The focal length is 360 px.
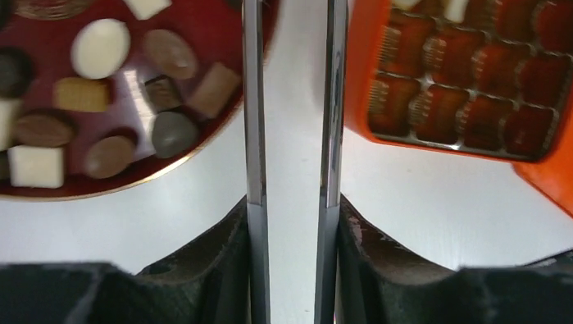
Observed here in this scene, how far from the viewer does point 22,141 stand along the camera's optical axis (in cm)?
23.4

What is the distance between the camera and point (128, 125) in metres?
0.258

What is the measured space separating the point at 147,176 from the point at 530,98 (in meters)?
0.311

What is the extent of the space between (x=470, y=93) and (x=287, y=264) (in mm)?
217

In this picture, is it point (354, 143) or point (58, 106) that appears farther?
point (354, 143)

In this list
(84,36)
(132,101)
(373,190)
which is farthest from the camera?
(373,190)

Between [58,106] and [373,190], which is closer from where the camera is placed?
[58,106]

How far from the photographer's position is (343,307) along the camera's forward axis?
9.9 centimetres

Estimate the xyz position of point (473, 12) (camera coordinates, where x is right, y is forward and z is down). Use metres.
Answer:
(0.146, 0.266, -0.116)

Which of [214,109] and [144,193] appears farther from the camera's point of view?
[144,193]

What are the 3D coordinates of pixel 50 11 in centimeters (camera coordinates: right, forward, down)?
(-15.0, 22.6, -9.6)

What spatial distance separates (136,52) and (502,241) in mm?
398

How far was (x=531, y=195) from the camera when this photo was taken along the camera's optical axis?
36.7 cm

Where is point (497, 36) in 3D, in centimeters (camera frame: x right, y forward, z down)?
(17.2, 27.7, -10.2)

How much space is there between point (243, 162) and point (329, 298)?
19.5cm

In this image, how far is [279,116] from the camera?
0.284 m

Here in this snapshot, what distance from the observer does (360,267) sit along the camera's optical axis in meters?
0.074

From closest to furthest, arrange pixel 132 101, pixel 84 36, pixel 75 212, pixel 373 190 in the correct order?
pixel 84 36, pixel 132 101, pixel 75 212, pixel 373 190

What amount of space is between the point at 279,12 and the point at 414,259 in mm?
206

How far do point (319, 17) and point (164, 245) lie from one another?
22.1cm

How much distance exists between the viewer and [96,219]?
28.0 cm

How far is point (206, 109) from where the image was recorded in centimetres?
25.1

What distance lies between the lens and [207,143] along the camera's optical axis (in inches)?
9.92
